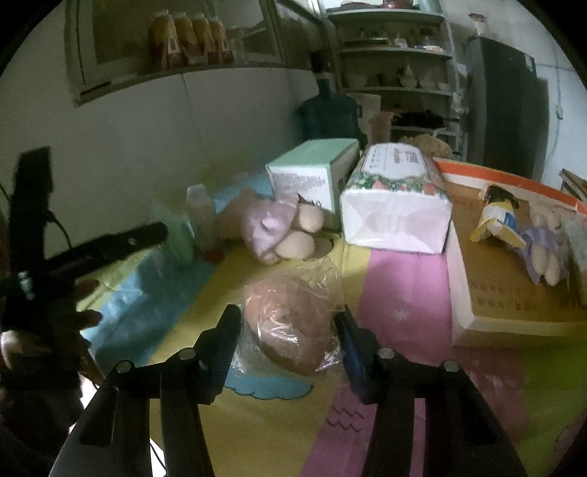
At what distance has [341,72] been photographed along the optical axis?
4.572 feet

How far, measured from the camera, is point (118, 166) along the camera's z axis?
289 mm

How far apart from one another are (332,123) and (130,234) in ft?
3.04

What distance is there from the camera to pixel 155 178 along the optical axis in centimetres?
36.7

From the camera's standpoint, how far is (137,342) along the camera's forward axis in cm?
14.9

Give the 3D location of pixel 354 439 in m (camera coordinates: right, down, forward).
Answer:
(0.032, 0.093, 0.079)

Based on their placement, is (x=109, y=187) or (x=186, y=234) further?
(x=109, y=187)

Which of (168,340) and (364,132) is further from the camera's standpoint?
(364,132)

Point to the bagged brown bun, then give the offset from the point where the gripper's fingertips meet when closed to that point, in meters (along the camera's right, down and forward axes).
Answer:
[290, 323], offset (-0.001, -0.006, -0.038)

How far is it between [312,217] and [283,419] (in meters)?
0.14

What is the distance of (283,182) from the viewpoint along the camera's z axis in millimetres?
202

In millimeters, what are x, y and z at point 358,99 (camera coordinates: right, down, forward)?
(383, -835, 1003)

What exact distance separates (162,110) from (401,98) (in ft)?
6.47

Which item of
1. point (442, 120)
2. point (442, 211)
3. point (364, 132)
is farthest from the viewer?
point (442, 120)

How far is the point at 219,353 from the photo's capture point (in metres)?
0.08

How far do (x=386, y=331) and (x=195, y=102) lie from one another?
55.7 centimetres

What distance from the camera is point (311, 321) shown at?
0.317 feet

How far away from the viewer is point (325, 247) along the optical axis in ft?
0.64

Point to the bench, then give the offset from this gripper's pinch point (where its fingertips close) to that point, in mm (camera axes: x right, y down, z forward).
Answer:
[404,294], offset (78, -7, 10)
